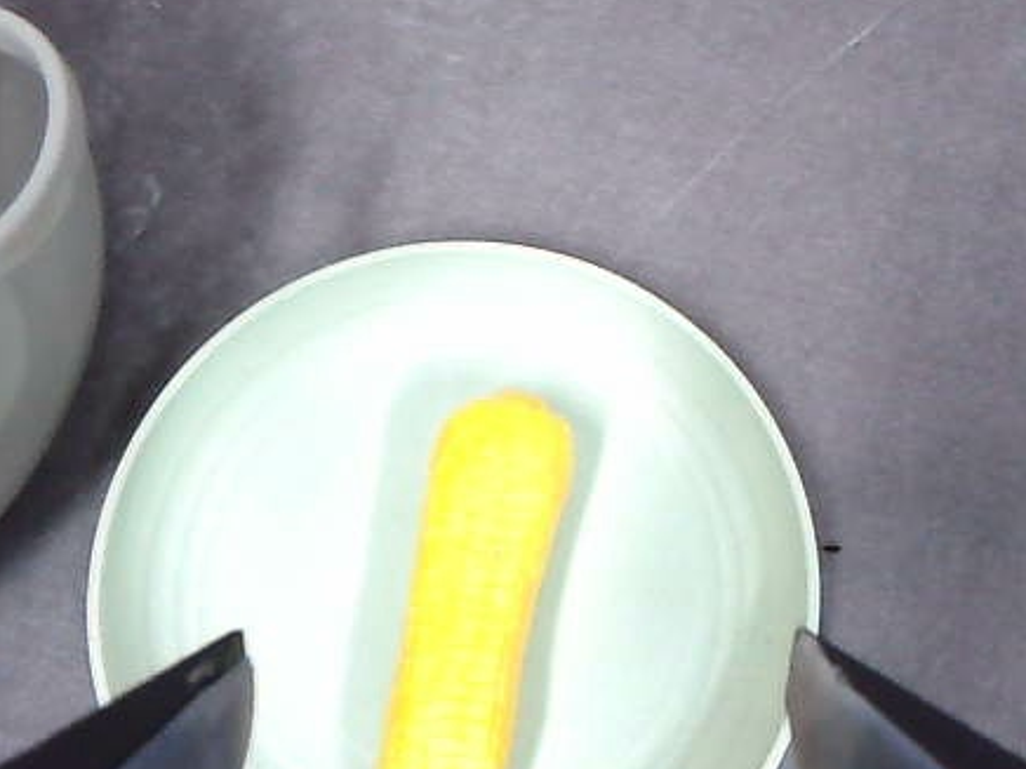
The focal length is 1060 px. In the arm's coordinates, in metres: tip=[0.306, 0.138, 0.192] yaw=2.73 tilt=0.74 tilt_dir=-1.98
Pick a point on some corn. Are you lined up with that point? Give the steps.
Corn: pixel (469, 624)
Going straight down, the gripper lands at: (513, 761)
Error right in the picture ≈ -0.012 m
Error up in the picture ≈ 0.033 m
Picture right, in the arm's axes = (cos(yaw), sin(yaw)) = (cos(2.73), sin(2.73)) = (-0.916, 0.400)
Picture up, in the arm's axes = (-sin(yaw), cos(yaw)) = (-0.400, -0.916)
Move = error right × picture right + error up × picture up = -0.012 × (-0.916, 0.400) + 0.033 × (-0.400, -0.916) = (-0.002, -0.035) m
New position = tip + move = (0.306, 0.138) + (-0.002, -0.035) = (0.304, 0.103) m
Distance to move = √((-0.002)² + (-0.035)²) = 0.035 m
Lined up (within 0.02 m)? 0.035 ≥ 0.02, so no
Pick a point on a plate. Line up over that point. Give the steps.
Plate: pixel (693, 502)
Going straight down, the gripper lands at: (513, 761)
Error right in the picture ≈ 0.053 m
Error up in the picture ≈ 0.078 m
Picture right, in the arm's axes = (cos(yaw), sin(yaw)) = (cos(2.73), sin(2.73)) = (-0.916, 0.400)
Picture up, in the arm's axes = (-sin(yaw), cos(yaw)) = (-0.400, -0.916)
Move = error right × picture right + error up × picture up = 0.053 × (-0.916, 0.400) + 0.078 × (-0.400, -0.916) = (-0.080, -0.050) m
New position = tip + move = (0.306, 0.138) + (-0.080, -0.050) = (0.226, 0.088) m
Distance to move = √((-0.080)² + (-0.050)²) = 0.094 m
Lined up already (within 0.02 m)? 0.094 ≥ 0.02, so no
